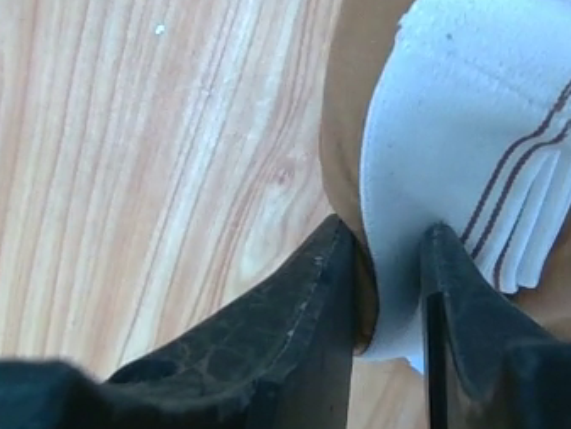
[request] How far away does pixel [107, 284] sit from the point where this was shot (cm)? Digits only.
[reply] 18.5
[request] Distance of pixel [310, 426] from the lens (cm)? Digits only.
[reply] 8.4
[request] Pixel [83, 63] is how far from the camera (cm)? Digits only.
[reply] 16.8
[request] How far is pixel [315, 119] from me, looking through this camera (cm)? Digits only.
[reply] 16.0
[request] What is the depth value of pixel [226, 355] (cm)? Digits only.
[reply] 8.6
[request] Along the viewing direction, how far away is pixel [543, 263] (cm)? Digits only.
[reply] 14.9
